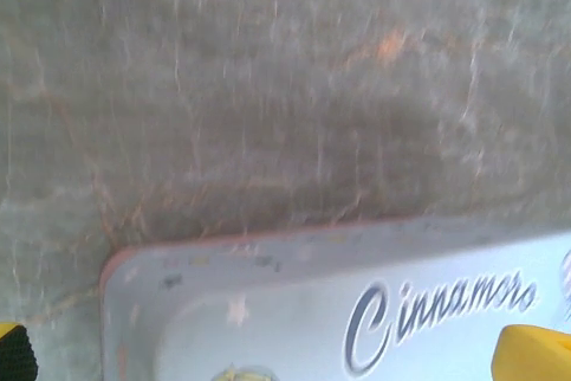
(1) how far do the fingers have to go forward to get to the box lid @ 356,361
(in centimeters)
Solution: 1.8 centimeters.
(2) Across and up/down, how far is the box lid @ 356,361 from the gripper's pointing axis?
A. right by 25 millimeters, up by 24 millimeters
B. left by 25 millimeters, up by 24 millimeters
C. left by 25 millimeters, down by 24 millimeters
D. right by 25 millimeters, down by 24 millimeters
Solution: D. right by 25 millimeters, down by 24 millimeters
